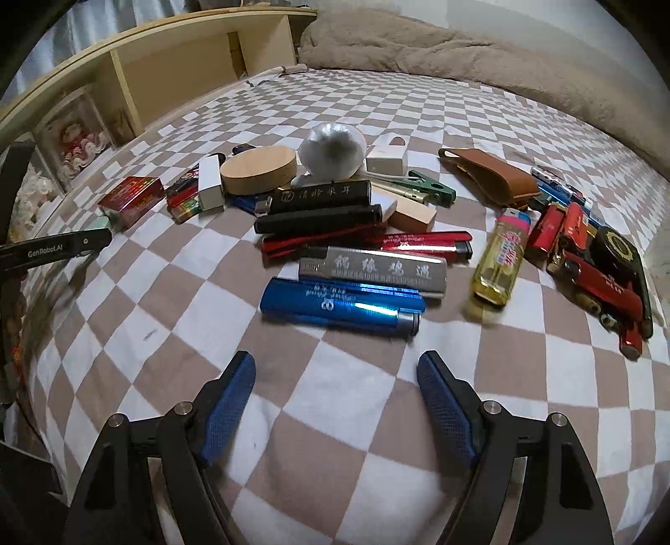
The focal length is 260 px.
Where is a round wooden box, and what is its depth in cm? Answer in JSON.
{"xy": [257, 169], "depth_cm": 17.8}
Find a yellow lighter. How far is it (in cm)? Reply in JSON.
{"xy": [500, 260], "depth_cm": 11.3}
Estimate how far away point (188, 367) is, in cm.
10.5
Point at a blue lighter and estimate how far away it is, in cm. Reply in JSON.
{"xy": [339, 303], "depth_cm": 11.8}
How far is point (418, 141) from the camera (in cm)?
25.1
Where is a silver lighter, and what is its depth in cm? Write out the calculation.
Location: (372, 273)
Endpoints: (297, 262), (446, 279)
Span in pixels = sqrt((446 - 297)^2 + (279 - 262)^2) = 150 px
True span ≈ 7.7 cm
Distance = focal length * true span / span in pixels = 260 * 7.7 / 150 = 13.3 cm
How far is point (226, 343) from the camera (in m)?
0.11
